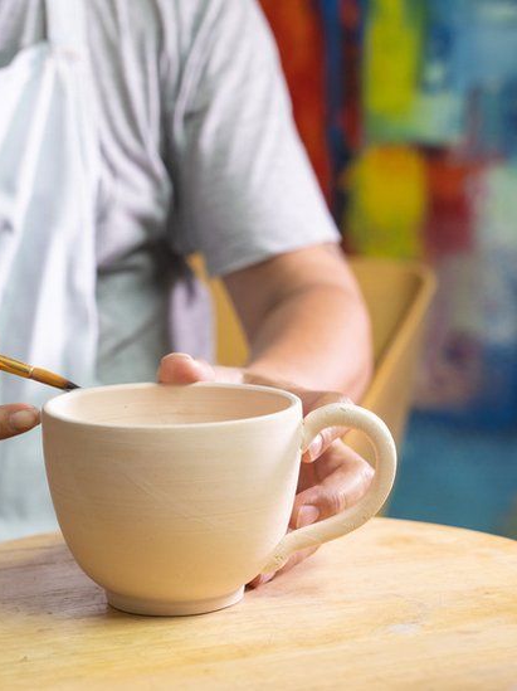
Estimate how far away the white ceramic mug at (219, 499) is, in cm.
57.7
